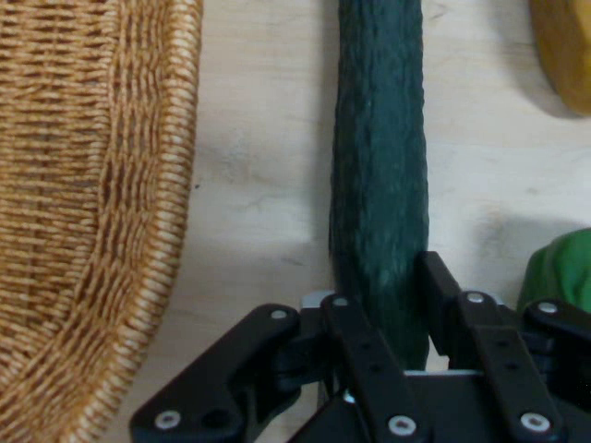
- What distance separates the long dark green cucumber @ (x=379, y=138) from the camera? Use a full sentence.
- The distance from the camera to the long dark green cucumber @ (x=379, y=138) is 7.6 inches.
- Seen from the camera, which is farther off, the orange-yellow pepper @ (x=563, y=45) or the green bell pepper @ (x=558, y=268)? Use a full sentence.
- Checking the orange-yellow pepper @ (x=563, y=45) against the green bell pepper @ (x=558, y=268), the farther from the camera turns out to be the orange-yellow pepper.
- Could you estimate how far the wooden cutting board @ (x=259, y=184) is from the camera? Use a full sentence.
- From the look of it, the wooden cutting board @ (x=259, y=184) is 8.7 inches from the camera.
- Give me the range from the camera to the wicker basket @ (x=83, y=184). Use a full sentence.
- The range from the camera to the wicker basket @ (x=83, y=184) is 8.7 inches.
